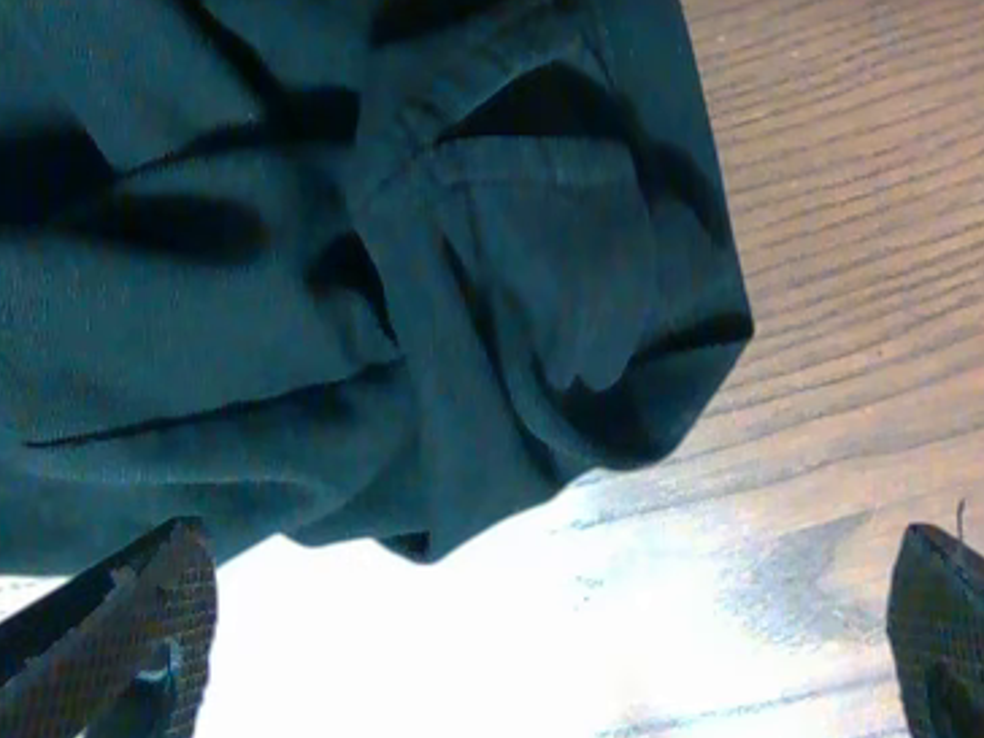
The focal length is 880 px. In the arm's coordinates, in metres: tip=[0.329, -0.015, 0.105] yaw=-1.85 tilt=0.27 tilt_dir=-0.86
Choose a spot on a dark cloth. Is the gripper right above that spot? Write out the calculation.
Dark cloth: at (217, 225)
Spot straight below the gripper: (495, 367)
Offset right in the picture ≈ -0.053 m
Offset up in the picture ≈ 0.028 m
Picture right, in the arm's axes = (cos(yaw), sin(yaw)) = (cos(-1.85), sin(-1.85)) = (-0.276, -0.961)
Picture up, in the arm's axes = (-sin(yaw), cos(yaw)) = (0.961, -0.276)
Move = offset right × picture right + offset up × picture up = -0.053 × (-0.276, -0.961) + 0.028 × (0.961, -0.276) = (0.042, 0.043) m
Goal = tip + move = (0.329, -0.015) + (0.042, 0.043) = (0.371, 0.028) m
Length of the move = √(0.042² + 0.043²) = 0.060 m
Lined up (within 0.02 m)? 0.060 ≥ 0.02, so no
